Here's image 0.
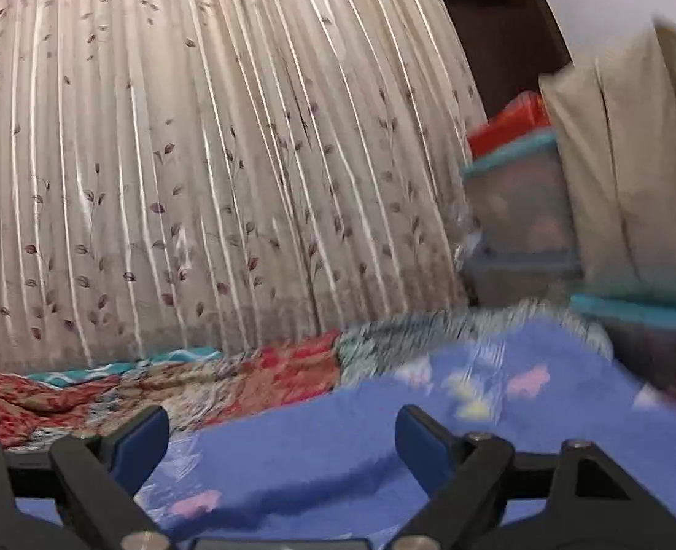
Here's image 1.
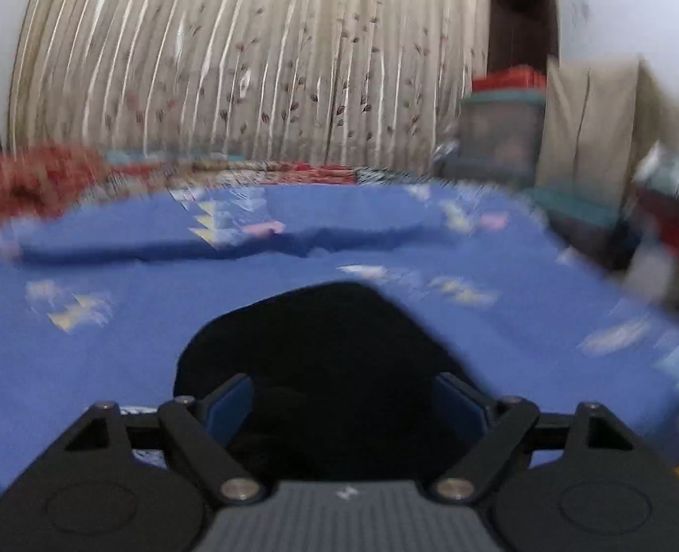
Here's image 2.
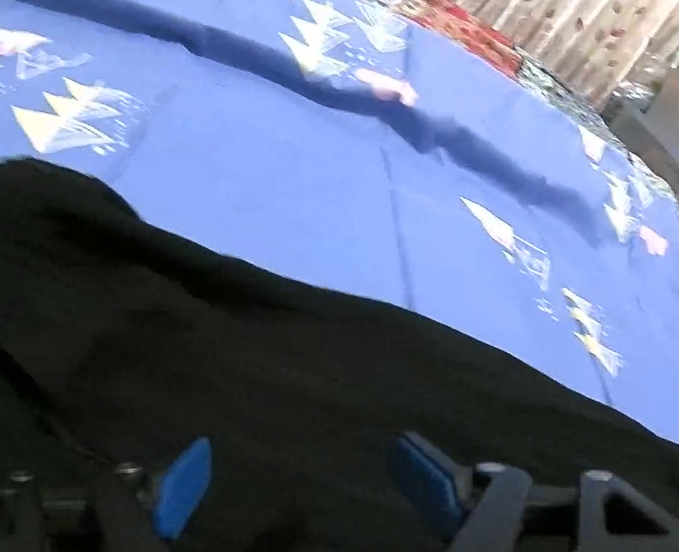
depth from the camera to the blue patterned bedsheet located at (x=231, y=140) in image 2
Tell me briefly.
Approximately 0.41 m.
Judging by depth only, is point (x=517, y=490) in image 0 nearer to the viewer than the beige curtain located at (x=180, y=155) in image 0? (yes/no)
Yes
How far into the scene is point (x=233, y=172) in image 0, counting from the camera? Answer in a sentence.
That's 1.41 m.
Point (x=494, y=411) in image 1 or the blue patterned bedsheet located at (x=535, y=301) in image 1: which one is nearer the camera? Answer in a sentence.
That's point (x=494, y=411) in image 1.
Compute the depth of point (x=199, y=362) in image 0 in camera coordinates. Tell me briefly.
About 1.17 m.
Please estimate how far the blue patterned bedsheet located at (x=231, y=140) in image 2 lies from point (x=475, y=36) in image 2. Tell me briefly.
About 0.64 m, straight-line.
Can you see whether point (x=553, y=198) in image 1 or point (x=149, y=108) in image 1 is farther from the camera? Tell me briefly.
point (x=149, y=108) in image 1
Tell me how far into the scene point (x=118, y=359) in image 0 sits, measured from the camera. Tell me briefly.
Roughly 1.34 m from the viewpoint.
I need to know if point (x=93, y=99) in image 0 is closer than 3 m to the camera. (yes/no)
Yes
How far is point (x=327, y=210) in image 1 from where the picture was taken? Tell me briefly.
0.75 m from the camera.
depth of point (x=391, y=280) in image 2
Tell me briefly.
About 0.39 m.
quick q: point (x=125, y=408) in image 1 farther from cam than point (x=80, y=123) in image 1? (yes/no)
No
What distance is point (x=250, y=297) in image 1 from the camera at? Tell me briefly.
Roughly 0.50 m.
